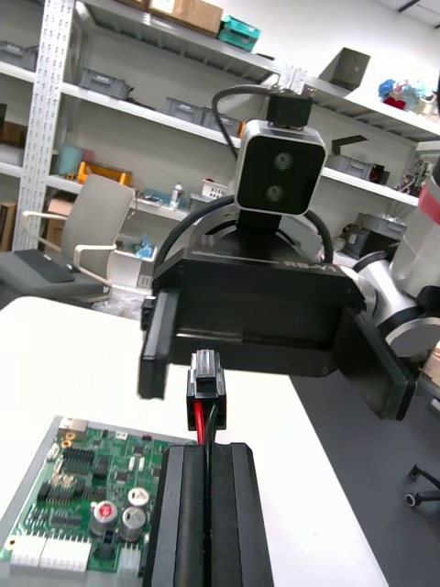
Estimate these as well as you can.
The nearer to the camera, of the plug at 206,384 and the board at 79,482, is the plug.
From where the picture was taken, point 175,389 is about 0.76 m away.
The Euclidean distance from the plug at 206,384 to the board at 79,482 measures 0.25 m.
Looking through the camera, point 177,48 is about 2.47 m away.
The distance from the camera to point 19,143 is 2.44 m.
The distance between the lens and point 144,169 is 2.83 m.
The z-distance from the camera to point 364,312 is 0.21 m.
